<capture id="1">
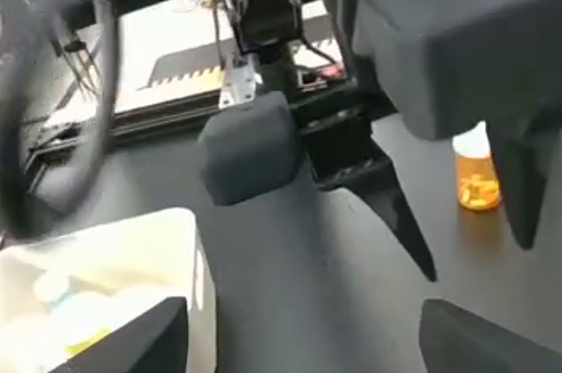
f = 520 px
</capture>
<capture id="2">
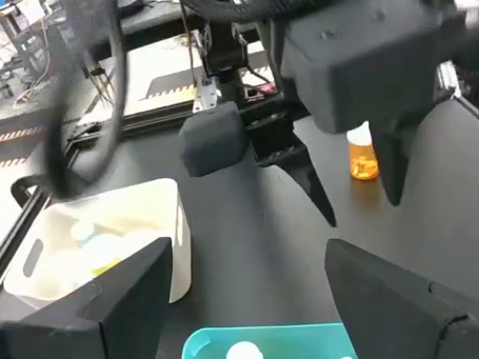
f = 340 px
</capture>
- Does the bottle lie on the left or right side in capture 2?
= right
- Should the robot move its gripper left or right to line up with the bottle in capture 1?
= right
